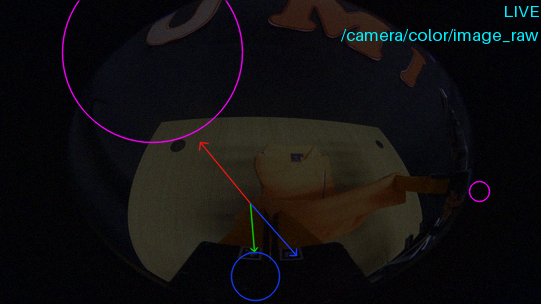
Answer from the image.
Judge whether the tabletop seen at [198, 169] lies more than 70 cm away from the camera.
no
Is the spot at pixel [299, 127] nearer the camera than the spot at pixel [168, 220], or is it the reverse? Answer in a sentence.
Of the two, the spot at pixel [299, 127] and the spot at pixel [168, 220], the one nearest the camera is the spot at pixel [168, 220].
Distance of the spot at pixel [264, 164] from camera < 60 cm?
yes
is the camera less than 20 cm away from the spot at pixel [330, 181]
no
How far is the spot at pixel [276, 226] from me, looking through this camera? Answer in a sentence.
The depth of the spot at pixel [276, 226] is 10.7 cm.
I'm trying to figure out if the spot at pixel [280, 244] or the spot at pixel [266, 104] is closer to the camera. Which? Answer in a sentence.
Between the spot at pixel [280, 244] and the spot at pixel [266, 104], the one that comes first in depth is the spot at pixel [280, 244].
